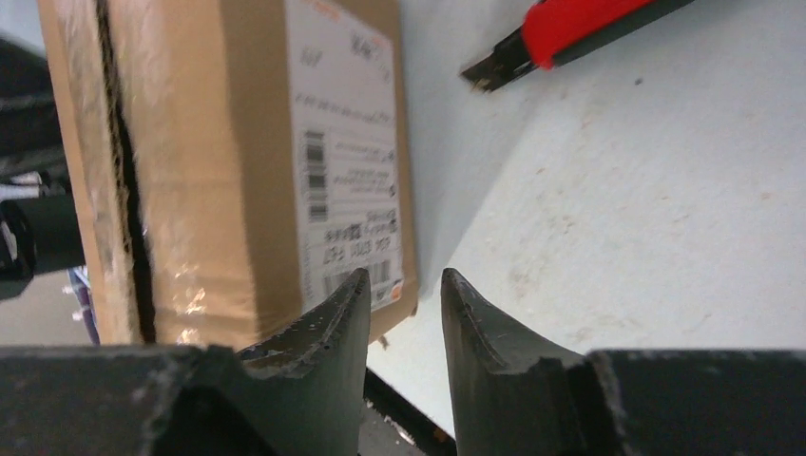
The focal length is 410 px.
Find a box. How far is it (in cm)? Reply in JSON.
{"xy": [230, 100], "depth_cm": 13.5}
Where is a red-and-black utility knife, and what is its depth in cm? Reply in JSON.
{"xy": [569, 28], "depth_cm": 16.8}
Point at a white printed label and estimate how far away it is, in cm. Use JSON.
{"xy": [339, 51], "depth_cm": 16.8}
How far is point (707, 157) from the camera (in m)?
0.168
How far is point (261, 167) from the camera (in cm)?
14.2
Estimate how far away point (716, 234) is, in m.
0.170
